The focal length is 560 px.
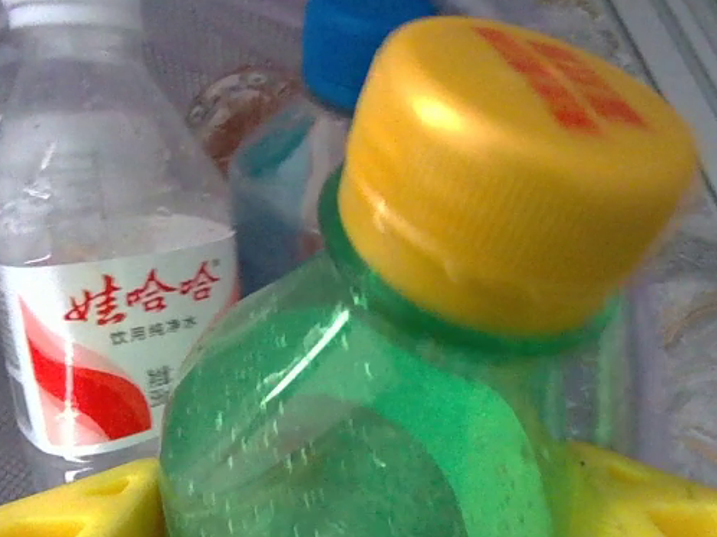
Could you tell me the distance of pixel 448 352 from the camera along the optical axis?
0.068 metres

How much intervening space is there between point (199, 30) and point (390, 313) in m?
0.175

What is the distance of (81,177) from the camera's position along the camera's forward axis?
133mm

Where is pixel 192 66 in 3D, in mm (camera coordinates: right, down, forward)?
(-65, -79, 220)

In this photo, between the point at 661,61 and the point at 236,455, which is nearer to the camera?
the point at 236,455

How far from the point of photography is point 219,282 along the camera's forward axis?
148 mm

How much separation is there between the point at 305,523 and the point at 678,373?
33.3 cm

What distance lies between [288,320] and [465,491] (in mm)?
31

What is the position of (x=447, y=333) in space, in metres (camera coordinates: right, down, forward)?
(0.010, 0.008, 0.067)

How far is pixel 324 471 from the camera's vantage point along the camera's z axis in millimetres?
68

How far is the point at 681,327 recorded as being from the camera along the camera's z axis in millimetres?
338

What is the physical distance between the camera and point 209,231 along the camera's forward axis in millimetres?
144

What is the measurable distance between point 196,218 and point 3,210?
0.146ft

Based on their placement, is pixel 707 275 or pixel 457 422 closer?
pixel 457 422

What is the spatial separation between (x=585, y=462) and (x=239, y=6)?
175 millimetres

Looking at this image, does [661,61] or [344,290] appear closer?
[344,290]

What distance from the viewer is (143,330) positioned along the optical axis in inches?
5.39

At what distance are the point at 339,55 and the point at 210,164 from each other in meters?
0.048

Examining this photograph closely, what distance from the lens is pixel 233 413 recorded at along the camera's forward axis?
7.1cm

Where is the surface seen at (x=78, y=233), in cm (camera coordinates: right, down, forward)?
(-6.6, -0.8, 13.1)

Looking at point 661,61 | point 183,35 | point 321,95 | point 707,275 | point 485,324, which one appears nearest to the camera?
point 485,324

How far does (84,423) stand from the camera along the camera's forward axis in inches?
5.41

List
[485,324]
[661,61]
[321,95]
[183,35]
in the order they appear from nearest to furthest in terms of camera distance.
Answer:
[485,324], [321,95], [183,35], [661,61]
